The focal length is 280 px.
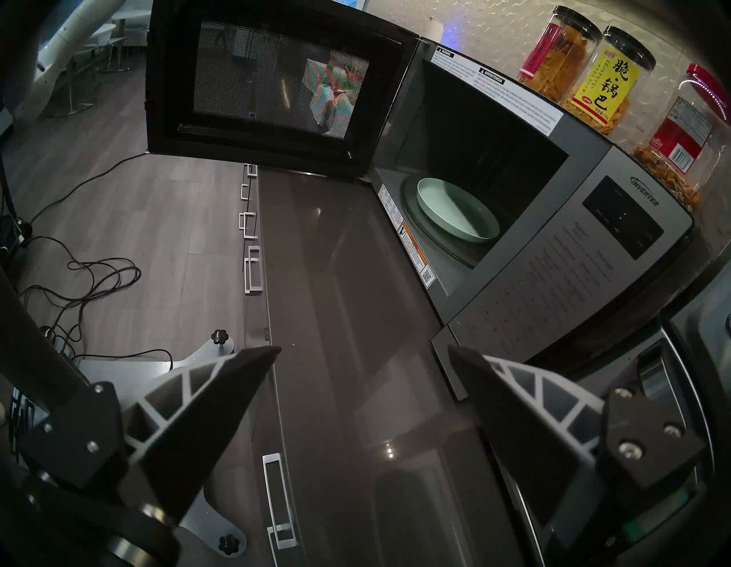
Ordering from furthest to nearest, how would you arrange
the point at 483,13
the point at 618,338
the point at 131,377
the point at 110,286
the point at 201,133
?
the point at 110,286 > the point at 131,377 > the point at 483,13 > the point at 201,133 > the point at 618,338

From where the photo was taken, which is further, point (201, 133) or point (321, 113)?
point (321, 113)

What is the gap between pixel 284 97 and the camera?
450 millimetres

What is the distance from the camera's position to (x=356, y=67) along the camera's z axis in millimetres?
439

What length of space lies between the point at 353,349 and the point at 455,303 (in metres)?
0.152

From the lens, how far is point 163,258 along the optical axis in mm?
1274

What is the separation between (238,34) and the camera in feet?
1.144

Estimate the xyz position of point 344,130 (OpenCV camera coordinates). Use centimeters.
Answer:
(-3.4, -28.6, 52.8)

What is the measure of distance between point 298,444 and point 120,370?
3.295 ft

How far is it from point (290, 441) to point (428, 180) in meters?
0.531

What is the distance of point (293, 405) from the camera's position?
0.272 m

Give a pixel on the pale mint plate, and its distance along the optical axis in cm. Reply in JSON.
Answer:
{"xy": [457, 209], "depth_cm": 55.0}

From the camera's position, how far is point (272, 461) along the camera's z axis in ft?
0.886

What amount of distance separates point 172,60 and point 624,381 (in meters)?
0.644

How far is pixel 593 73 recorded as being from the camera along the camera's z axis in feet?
1.022

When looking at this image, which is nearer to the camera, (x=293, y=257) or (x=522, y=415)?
(x=522, y=415)

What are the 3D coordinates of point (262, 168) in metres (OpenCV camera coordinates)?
(-0.193, -0.210, 0.526)

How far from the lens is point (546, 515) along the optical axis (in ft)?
0.175
